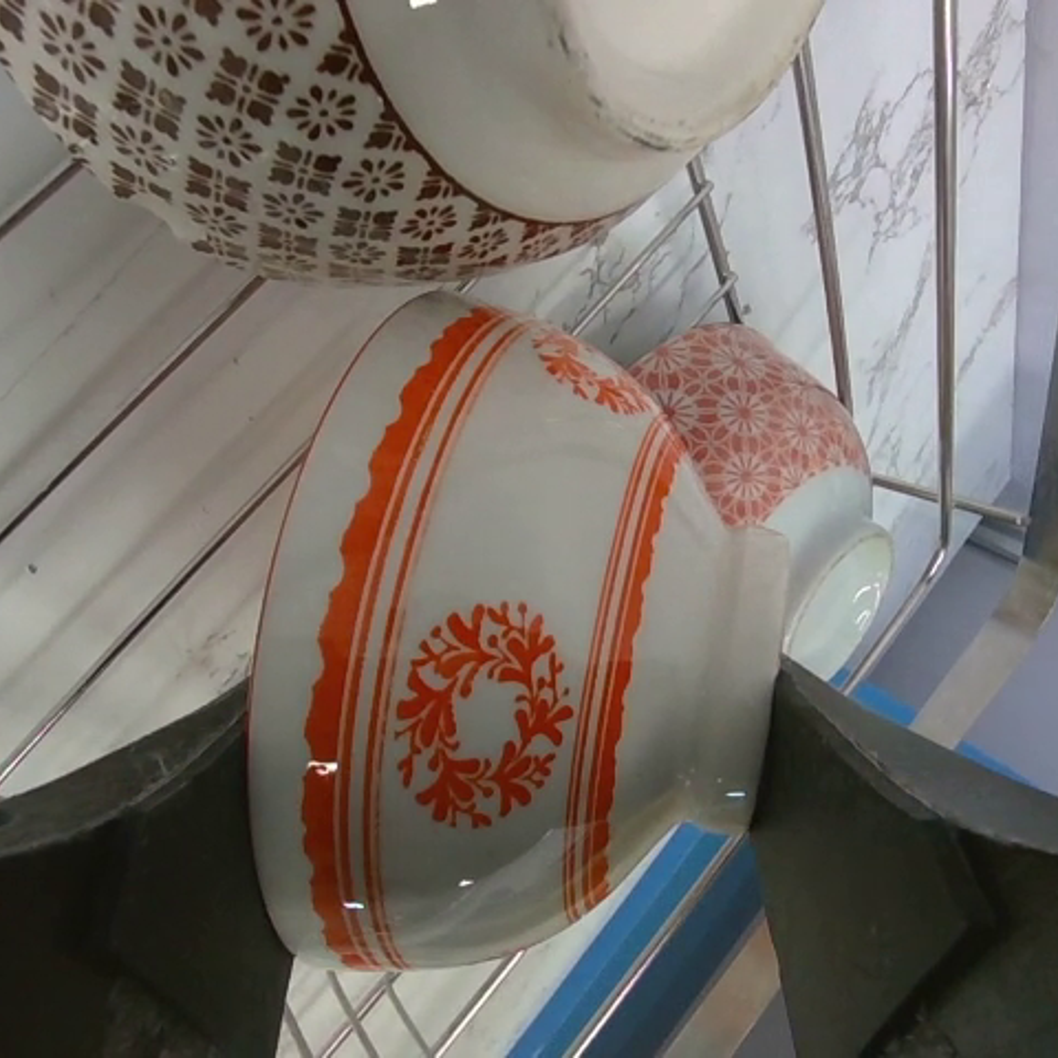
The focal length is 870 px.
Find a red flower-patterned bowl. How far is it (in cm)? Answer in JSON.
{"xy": [772, 439], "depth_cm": 20.1}
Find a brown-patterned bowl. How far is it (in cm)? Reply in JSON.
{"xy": [355, 142], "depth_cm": 9.4}
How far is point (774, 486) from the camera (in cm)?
19.9
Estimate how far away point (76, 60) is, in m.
0.10
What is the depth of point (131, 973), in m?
0.07
